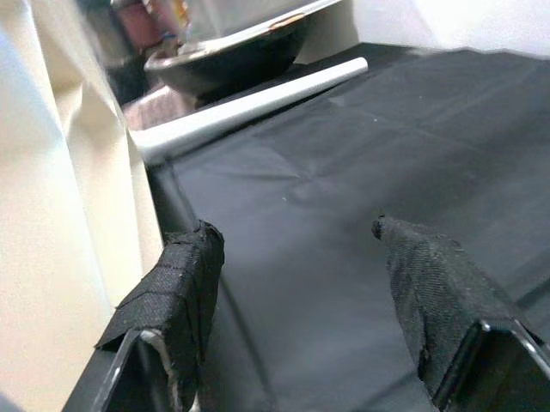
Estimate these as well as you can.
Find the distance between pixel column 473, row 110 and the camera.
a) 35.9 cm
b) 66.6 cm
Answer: a) 35.9 cm
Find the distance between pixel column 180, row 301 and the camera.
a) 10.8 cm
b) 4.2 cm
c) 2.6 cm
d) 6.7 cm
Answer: d) 6.7 cm
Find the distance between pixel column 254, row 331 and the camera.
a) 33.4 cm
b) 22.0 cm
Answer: b) 22.0 cm
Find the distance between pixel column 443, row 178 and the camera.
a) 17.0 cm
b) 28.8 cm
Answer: b) 28.8 cm
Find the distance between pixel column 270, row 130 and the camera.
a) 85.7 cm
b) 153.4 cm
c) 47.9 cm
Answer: c) 47.9 cm
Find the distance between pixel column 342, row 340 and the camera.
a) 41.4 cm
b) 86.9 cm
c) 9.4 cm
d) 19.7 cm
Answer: d) 19.7 cm
